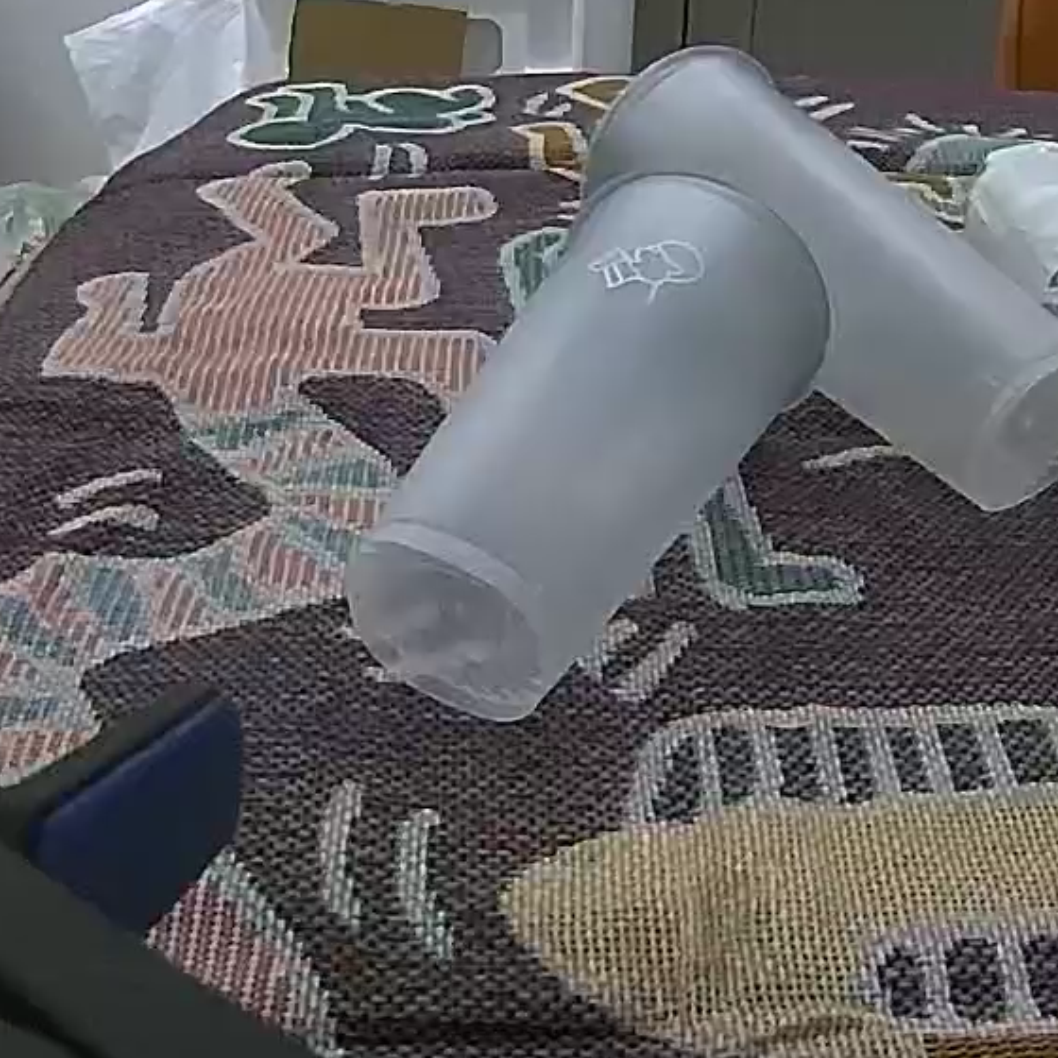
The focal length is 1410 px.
the patterned cloth at <843, 809> depth (from camera) - 11.7 inches
distance from camera to the frosted plastic cup at <677, 322> - 14.1 inches
true width of the frosted plastic cup at <677, 322> - 2.5 inches
the frosted plastic cup at <677, 322> distance from the patterned cloth at <843, 809> - 5.1 inches
